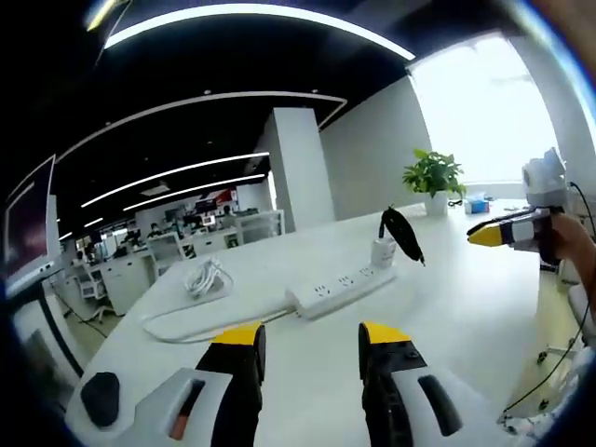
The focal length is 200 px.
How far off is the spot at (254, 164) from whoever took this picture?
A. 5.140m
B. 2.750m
A. 5.140m
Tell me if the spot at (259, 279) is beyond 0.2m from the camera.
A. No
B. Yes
B. Yes
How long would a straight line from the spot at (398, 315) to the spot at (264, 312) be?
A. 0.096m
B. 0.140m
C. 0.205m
C. 0.205m
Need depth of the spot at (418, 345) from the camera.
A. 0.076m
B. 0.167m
B. 0.167m
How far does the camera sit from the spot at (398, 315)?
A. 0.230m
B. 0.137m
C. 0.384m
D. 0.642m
A. 0.230m
